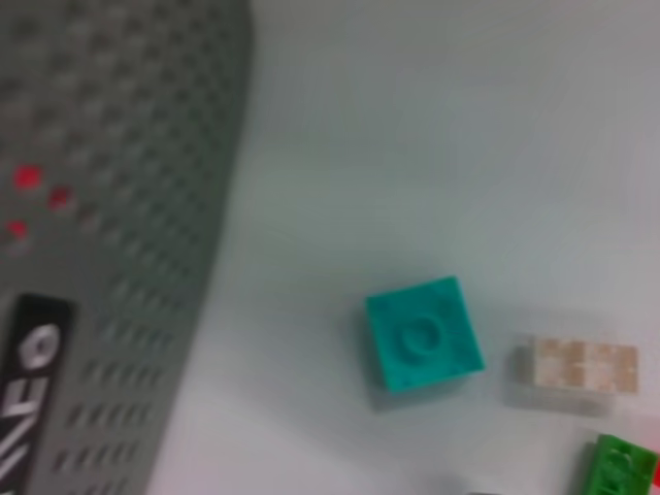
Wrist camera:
1. Reading the objects left to right like words in a sentence, does the teal block at (427,345) come before or after the green block at (624,466)?
before
2. To make the centring error on the green block at (624,466) worse, should the camera be rotated right or left?
left
